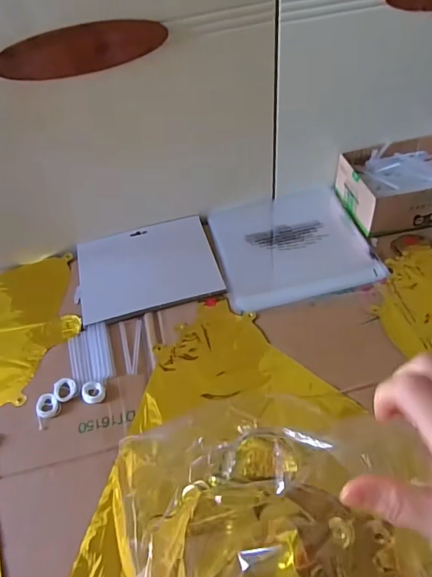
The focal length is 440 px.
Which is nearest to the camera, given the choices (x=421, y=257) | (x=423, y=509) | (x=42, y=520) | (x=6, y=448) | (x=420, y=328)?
(x=423, y=509)

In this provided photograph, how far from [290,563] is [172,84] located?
2.014 ft

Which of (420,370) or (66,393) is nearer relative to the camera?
(420,370)

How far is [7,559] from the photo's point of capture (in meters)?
0.41

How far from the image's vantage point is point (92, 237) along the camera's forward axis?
0.69 metres

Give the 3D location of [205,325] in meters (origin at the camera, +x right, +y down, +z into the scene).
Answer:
(-0.013, 0.048, 0.568)

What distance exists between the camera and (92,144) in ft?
2.02

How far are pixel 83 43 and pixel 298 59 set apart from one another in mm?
338

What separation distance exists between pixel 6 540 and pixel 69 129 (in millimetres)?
485

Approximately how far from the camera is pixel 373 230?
2.088ft

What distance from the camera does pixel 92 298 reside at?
611 mm

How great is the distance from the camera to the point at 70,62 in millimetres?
494

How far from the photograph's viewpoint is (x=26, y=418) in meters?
0.50

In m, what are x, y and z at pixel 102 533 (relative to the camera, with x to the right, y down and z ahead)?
(-0.108, 0.234, 0.421)

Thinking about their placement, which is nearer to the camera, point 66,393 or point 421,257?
point 66,393

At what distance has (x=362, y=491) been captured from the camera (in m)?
0.22

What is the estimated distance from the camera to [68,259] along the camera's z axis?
687 mm

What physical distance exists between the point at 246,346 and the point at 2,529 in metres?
0.32

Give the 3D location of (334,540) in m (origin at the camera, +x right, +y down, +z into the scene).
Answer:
(0.066, 0.140, 0.245)

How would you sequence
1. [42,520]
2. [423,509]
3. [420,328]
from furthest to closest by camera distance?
[420,328], [42,520], [423,509]

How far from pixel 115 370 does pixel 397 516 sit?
38.2 cm

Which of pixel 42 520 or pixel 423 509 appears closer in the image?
pixel 423 509

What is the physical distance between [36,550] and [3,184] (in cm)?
45.1
